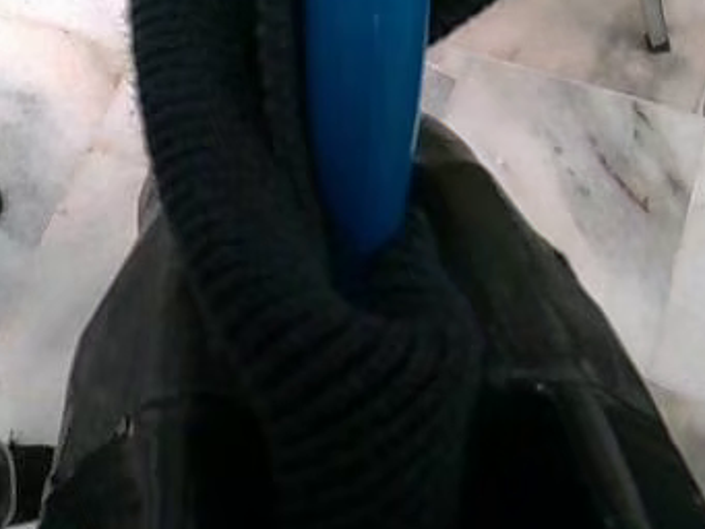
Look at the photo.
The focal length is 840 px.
Work out how far the spot at (58, 176) is from the spot at (526, 63). Measure in centimetres. Round it. Use a full sentence.
=> The spot at (58, 176) and the spot at (526, 63) sit about 58 cm from each other.
Work out how far the spot at (358, 199) is from the spot at (555, 19). Measure in centimetres. Round it. Use a full sentence.
=> The spot at (358, 199) and the spot at (555, 19) sit about 109 cm from each other.
Work out how far the spot at (565, 58) is from the spot at (644, 114). Measure in centimetres. Round it. Use a full sentence.
=> The spot at (565, 58) and the spot at (644, 114) sit about 12 cm from each other.
Camera distance of the spot at (555, 19), in centimetres? Round it. Use a full sentence.
=> The photo places the spot at (555, 19) at a depth of 107 cm.
